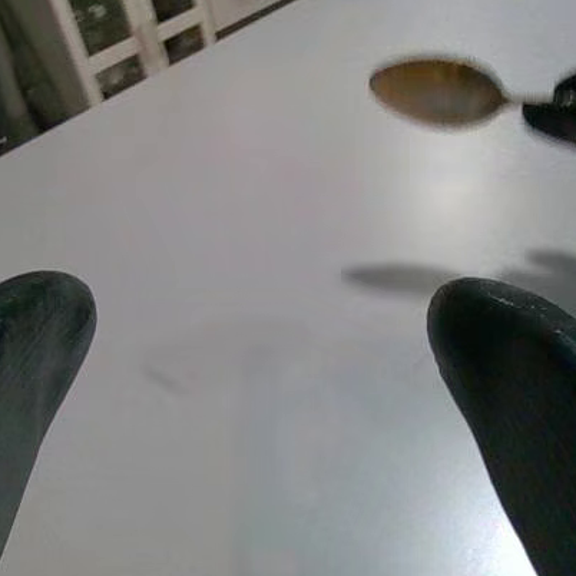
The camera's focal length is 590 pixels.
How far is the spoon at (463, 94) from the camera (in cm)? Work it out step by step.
Physical size ≈ 7.2 cm
Edges: (370, 81), (526, 104)
Size in pixels = sqrt((526 - 370)^2 + (104 - 81)^2) = 158 px
Depth = focal length * physical size / size in pixels = 590 * 7.2 / 158 = 26.9 cm
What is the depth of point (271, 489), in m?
0.217
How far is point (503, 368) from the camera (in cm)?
8.2
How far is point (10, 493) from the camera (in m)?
0.075
